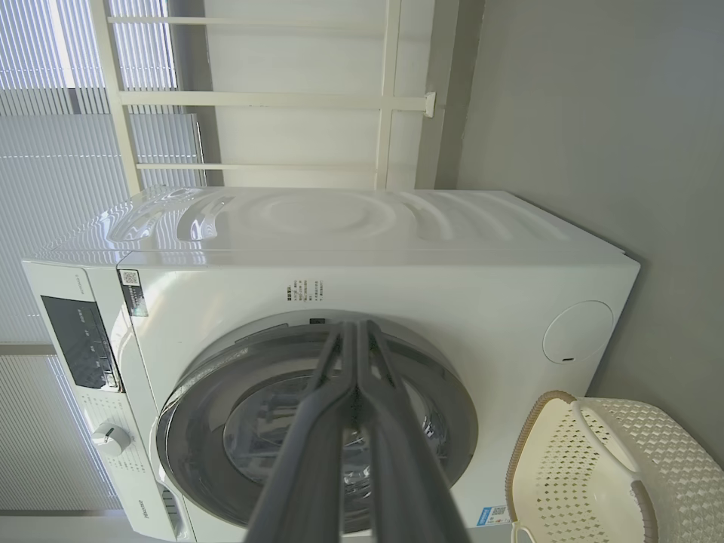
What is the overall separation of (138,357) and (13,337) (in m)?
1.39

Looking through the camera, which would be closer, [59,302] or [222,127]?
[59,302]

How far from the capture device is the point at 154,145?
1.04 metres

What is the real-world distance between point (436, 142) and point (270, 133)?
484 millimetres

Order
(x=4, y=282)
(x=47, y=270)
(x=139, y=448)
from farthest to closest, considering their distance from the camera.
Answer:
1. (x=4, y=282)
2. (x=139, y=448)
3. (x=47, y=270)

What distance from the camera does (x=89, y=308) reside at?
0.38 m

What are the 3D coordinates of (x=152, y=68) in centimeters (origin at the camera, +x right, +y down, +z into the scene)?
(-57.3, -55.7, 96.0)

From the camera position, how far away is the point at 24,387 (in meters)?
1.38

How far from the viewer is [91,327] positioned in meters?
0.38

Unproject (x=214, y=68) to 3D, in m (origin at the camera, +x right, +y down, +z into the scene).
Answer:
(-0.406, -0.559, 0.979)

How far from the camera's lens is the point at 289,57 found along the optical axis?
99.3 cm

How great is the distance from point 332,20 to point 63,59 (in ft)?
2.54

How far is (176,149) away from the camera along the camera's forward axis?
1.05 m

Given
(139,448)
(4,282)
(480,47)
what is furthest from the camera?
(4,282)

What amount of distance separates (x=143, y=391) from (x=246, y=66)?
0.91 m

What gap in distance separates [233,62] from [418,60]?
517mm

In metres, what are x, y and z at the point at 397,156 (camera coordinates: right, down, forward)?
(0.104, -0.358, 1.150)

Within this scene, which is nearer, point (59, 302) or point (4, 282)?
point (59, 302)

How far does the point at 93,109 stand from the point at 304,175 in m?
0.65

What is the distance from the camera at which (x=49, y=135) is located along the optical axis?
1.04 m

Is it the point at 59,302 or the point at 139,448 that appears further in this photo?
the point at 139,448

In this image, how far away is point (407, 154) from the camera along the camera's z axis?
1.16m

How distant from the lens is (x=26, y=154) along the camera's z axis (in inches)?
41.45
